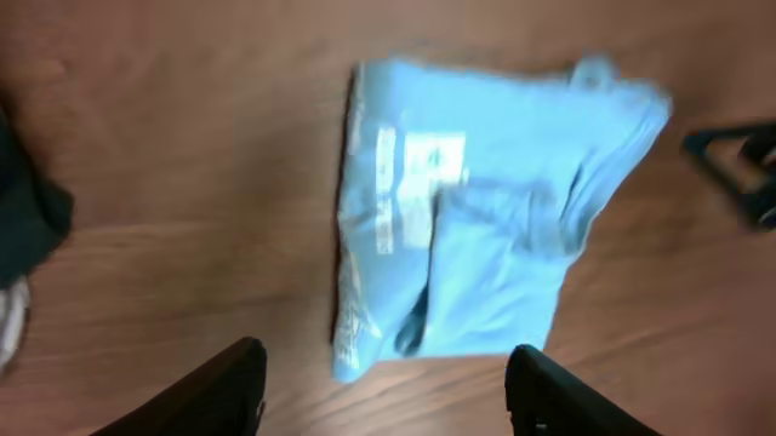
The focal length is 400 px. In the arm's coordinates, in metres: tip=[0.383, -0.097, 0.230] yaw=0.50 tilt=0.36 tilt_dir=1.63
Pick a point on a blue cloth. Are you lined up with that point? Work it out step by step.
Blue cloth: at (491, 158)
Spot straight below the gripper: (343, 227)
Gap right in the image ≈ 0.116 m
Gap up in the image ≈ 0.054 m
Image right, in the arm's axes = (cos(yaw), sin(yaw)) = (cos(0.50), sin(0.50)) = (0.878, 0.479)
Image up, in the arm's axes = (-sin(yaw), cos(yaw)) = (-0.479, 0.878)
Move = gap right · image right + gap up · image up = 0.116 · (0.878, 0.479) + 0.054 · (-0.479, 0.878) = (0.076, 0.103) m
Goal = tip + move = (0.383, -0.097) + (0.076, 0.103) = (0.459, 0.006) m
Distance to move = √(0.076² + 0.103²) = 0.128 m
Lined up (within 0.02 m)? 0.128 ≥ 0.02, so no
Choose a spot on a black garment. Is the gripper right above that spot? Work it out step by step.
Black garment: at (36, 205)
Spot straight below the gripper: (343, 227)
Gap right in the image ≈ -0.207 m
Gap up in the image ≈ 0.019 m
Image right, in the arm's axes = (cos(yaw), sin(yaw)) = (cos(0.50), sin(0.50)) = (0.878, 0.479)
Image up, in the arm's axes = (-sin(yaw), cos(yaw)) = (-0.479, 0.878)
Move = gap right · image right + gap up · image up = -0.207 · (0.878, 0.479) + 0.019 · (-0.479, 0.878) = (-0.191, -0.082) m
Goal = tip + move = (0.383, -0.097) + (-0.191, -0.082) = (0.192, -0.179) m
Distance to move = √((-0.191)² + (-0.082)²) = 0.208 m
Lined up (within 0.02 m)? 0.208 ≥ 0.02, so no
